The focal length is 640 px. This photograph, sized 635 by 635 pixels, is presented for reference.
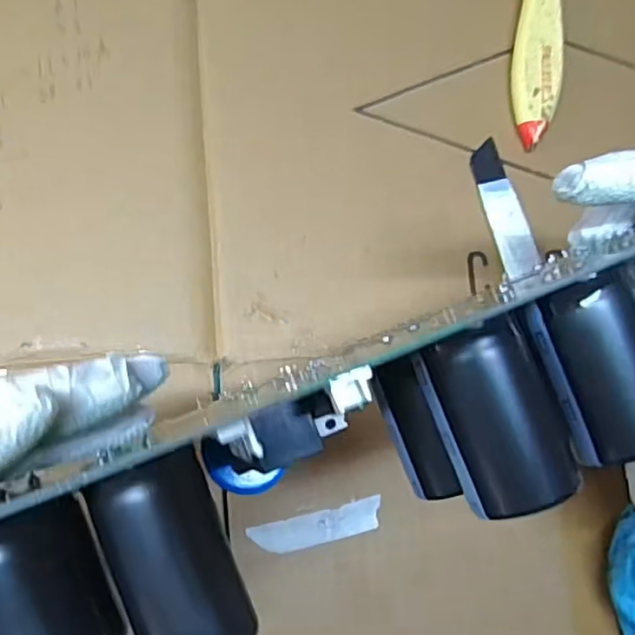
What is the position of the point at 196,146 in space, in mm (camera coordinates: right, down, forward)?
(-64, -86, 337)

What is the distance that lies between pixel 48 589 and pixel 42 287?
189 mm

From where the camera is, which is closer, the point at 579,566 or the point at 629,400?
the point at 629,400

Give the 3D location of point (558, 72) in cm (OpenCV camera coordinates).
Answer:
(12.6, -12.8, 37.8)

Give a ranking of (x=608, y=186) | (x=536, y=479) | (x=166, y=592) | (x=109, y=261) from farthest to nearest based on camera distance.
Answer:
(x=109, y=261) → (x=608, y=186) → (x=536, y=479) → (x=166, y=592)

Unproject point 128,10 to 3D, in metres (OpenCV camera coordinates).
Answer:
(-0.099, -0.156, 0.343)

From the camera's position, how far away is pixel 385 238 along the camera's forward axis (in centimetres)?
34.6

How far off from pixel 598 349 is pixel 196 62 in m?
0.258

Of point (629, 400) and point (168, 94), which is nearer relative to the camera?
point (629, 400)

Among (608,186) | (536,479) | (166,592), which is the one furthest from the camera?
(608,186)

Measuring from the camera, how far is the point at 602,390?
0.184 m

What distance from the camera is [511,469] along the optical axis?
0.568 ft

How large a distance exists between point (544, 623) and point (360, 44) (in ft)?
1.031

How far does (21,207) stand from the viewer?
1.000ft

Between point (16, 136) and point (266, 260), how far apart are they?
0.137 metres

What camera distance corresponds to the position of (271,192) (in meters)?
0.339

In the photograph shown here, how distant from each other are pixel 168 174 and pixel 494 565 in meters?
0.253

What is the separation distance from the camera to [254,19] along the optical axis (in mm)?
362

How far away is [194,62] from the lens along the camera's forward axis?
13.68 inches

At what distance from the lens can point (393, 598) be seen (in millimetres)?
304

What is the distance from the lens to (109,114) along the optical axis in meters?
0.327

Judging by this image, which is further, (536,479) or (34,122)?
(34,122)
